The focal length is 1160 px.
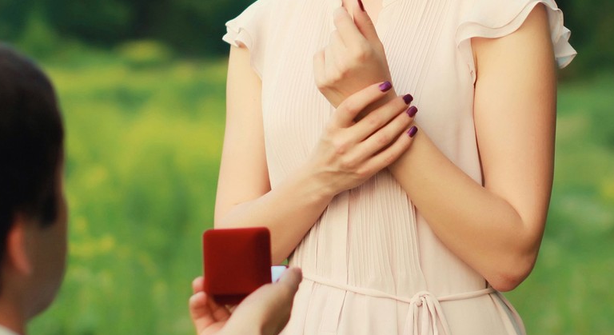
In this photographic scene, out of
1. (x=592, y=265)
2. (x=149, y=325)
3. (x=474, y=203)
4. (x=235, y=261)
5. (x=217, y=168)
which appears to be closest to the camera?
(x=235, y=261)

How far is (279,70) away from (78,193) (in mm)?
3793

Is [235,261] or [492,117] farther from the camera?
[492,117]

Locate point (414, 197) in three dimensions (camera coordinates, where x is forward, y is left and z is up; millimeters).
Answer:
(1628, -151, -41)

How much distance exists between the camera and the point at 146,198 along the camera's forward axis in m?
5.64

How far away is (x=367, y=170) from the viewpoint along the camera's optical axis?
162cm

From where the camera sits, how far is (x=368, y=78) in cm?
157

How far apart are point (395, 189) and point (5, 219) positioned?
793mm

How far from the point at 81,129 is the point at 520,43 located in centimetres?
489

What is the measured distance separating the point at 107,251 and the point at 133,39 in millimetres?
2255

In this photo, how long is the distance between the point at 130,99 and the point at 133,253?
6.07ft

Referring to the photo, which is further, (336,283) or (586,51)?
(586,51)

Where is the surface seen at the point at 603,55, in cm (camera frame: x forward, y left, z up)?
(972, -251, 95)

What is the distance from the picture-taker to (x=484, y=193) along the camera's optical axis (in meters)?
1.62

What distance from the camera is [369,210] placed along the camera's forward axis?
174cm

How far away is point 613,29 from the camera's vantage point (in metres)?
9.71

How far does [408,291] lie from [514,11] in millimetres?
444

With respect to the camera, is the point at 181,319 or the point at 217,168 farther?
the point at 217,168

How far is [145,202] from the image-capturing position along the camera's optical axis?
564 centimetres

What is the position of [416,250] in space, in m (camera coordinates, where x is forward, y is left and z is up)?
(1.74, -0.16, -0.12)

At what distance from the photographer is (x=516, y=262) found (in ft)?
5.42

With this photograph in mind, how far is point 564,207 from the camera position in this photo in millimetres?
8396

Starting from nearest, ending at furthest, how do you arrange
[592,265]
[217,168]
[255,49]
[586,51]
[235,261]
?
[235,261] < [255,49] < [217,168] < [592,265] < [586,51]
